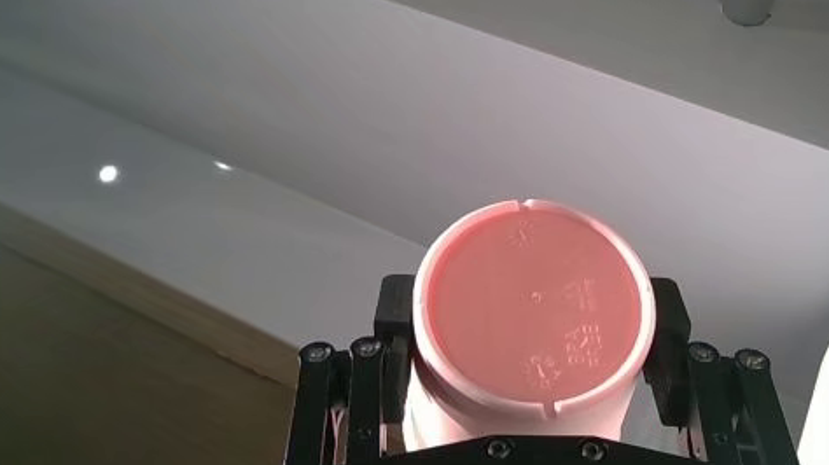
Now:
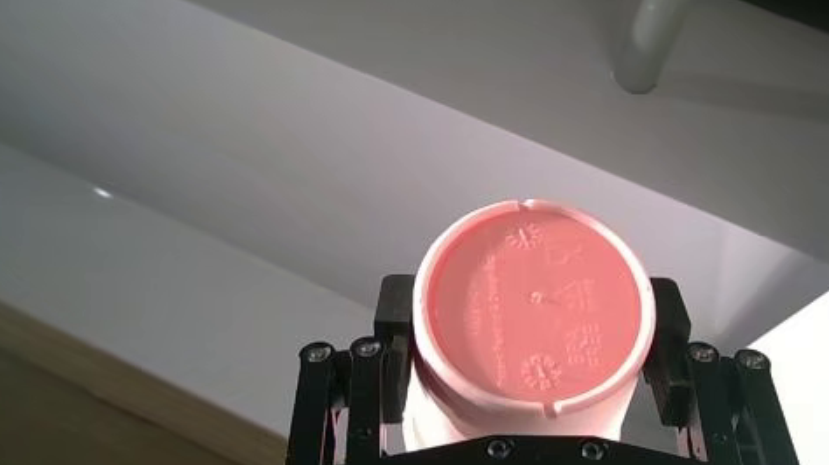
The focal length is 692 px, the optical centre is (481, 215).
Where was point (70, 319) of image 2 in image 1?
[199, 284]
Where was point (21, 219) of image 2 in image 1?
[152, 193]
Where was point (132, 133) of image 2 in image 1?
[242, 105]
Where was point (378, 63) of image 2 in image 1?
[470, 14]
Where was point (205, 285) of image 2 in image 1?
[318, 249]
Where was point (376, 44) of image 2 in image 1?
out of view
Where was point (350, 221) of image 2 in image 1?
[452, 179]
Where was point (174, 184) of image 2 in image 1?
[283, 152]
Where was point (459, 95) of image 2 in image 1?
[554, 41]
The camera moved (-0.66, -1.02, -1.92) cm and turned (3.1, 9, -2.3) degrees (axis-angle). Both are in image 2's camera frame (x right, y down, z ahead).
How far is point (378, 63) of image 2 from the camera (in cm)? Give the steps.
Match in image 1: (470, 14)
Lens distortion: small
With the camera's turn undone = (470, 14) rotated by (-3.1, -9, 2.3) degrees = (368, 49)
Disparity in y = 49 - 63 = -14 px
Pixels from centre = 49 - 215 = -166 px
Depth = (focal length * move down - pixels from centre * move ahead) / disparity = (692 * (-1.02) - (-166) * (-1.92)) / (-14) = (-705.84 - 318.72) / (-14) = -1024.56 / (-14) = 73.2 cm
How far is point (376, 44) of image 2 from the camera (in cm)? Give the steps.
Match in image 1: out of view, so can't triangulate
Depth by eye: about 74.6 cm
